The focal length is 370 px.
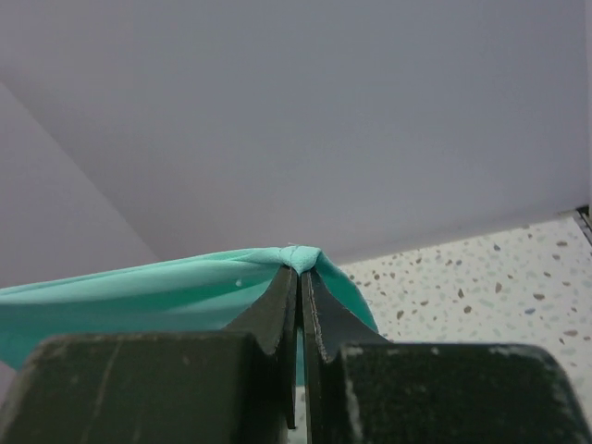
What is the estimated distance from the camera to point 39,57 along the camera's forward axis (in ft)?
2.674

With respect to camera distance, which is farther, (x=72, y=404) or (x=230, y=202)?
(x=230, y=202)

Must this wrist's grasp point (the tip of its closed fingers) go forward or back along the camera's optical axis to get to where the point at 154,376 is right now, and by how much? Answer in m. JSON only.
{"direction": "back", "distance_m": 0.118}

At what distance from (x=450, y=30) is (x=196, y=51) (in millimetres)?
492

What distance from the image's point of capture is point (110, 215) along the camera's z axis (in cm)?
107.6

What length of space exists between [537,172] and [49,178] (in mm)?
1181

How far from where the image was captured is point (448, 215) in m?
0.888

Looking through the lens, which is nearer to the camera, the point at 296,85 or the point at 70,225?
the point at 296,85

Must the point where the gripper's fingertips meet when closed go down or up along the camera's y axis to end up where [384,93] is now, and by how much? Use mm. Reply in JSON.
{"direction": "up", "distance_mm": 289}

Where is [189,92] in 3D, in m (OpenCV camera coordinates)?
(-0.254, -0.300, 0.805)

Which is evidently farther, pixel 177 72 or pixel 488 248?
pixel 488 248

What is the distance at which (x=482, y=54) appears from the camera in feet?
2.159

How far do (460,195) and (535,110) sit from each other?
0.229 metres

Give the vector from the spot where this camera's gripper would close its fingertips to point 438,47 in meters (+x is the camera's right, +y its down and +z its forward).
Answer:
(0.251, -0.350, 0.515)

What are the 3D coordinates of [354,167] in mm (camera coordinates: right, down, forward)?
(120, -140, 852)

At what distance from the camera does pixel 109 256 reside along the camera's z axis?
3.429 ft

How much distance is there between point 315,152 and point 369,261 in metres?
0.334

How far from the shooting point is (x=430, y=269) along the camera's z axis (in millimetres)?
865

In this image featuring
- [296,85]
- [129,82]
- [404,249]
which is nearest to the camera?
[296,85]

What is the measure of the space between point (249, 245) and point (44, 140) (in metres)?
0.608

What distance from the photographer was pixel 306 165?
2.859ft

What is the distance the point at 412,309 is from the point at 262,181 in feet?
1.545

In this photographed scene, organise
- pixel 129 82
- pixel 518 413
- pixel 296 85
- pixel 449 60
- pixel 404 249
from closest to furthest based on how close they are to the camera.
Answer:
pixel 518 413, pixel 449 60, pixel 296 85, pixel 129 82, pixel 404 249

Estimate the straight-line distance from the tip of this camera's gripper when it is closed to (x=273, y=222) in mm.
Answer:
859

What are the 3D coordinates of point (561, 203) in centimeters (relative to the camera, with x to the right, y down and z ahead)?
(58.5, -5.4, 81.7)

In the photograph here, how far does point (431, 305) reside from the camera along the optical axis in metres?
0.787

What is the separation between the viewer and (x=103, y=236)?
1.041 m
